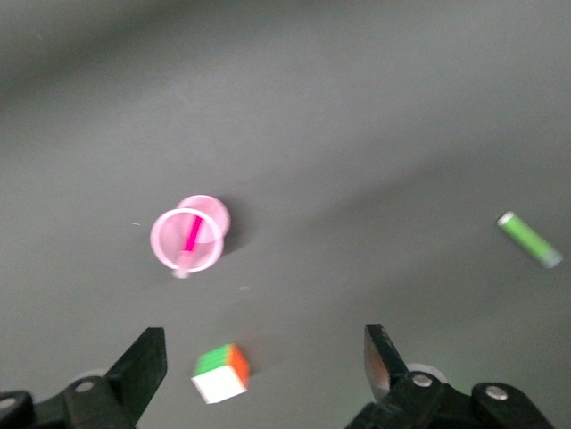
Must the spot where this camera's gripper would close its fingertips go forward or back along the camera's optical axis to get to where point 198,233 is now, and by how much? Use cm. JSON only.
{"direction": "forward", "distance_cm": 33.2}

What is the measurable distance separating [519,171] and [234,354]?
56.1 centimetres

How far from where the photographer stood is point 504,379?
2.170 ft

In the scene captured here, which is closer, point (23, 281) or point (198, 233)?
point (198, 233)

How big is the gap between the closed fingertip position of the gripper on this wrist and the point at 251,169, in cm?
39.6

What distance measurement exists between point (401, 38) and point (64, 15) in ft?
1.525

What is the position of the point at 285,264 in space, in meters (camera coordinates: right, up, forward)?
(-0.005, -0.076, 0.580)

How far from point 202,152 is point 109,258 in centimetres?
23.9

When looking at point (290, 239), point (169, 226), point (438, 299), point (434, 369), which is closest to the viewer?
point (169, 226)

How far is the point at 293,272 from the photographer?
584 millimetres

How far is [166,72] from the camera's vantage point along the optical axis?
0.491 metres

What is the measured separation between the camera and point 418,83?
0.503 meters

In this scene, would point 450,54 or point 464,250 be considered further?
point 464,250

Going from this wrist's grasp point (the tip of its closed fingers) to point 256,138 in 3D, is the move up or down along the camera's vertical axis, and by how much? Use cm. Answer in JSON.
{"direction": "up", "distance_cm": 18.3}

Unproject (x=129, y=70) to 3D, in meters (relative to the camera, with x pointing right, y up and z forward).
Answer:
(-0.226, 0.211, 0.488)

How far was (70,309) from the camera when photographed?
1.948ft

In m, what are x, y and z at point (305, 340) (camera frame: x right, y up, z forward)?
(0.031, -0.220, 0.624)

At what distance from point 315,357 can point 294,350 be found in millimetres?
41

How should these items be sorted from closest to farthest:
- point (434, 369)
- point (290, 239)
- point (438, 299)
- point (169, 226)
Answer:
point (169, 226) → point (290, 239) → point (438, 299) → point (434, 369)

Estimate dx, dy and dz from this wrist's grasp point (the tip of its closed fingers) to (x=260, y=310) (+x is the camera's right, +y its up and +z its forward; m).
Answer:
(-0.037, -0.099, 0.440)

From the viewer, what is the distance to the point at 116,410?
0.088 m

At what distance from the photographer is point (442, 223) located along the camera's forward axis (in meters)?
0.567

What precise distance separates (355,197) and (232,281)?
0.248 metres

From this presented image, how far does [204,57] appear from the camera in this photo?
0.486m

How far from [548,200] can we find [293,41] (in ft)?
1.566

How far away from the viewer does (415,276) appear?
1.947 feet

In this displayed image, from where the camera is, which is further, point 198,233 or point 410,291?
point 410,291
